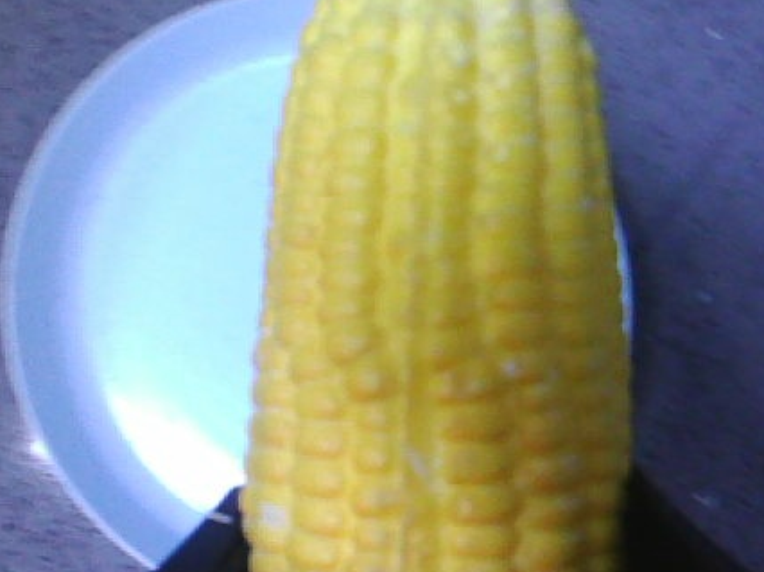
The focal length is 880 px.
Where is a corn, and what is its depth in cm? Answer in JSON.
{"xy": [438, 429], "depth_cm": 8.5}
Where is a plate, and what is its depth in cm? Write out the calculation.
Position in the image: (135, 232)
Edges: (98, 525), (177, 16)
Size in pixels = sqrt((177 - 98)**2 + (525 - 16)**2) = 515 px
Real size ~ 15.6 cm
Depth = focal length * real size / size in pixels = 880 * 15.6 / 515 = 26.7 cm
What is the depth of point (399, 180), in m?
0.089
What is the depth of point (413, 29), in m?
0.092
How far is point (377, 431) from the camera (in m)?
0.085
